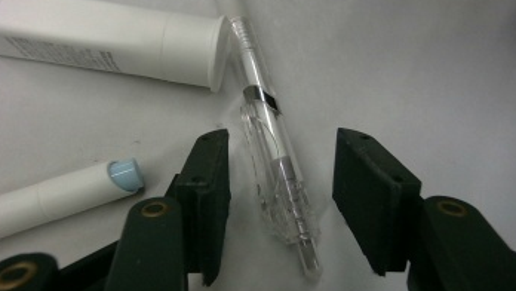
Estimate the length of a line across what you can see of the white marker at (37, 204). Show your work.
Real size ≈ 1.2 cm
Edge pixels: (32, 186), (44, 223)
Size in pixels = sqrt((44 - 32)^2 + (223 - 186)^2) = 39 px
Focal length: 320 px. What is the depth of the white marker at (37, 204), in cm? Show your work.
Distance = focal length * real size / size in pixels = 320 * 1.2 / 39 = 9.8 cm
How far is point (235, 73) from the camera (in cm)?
13.1
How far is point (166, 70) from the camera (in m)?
0.11
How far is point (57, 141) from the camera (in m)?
0.11
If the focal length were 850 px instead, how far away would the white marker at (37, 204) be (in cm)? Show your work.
Distance = focal length * real size / size in pixels = 850 * 1.2 / 39 = 26.2 cm
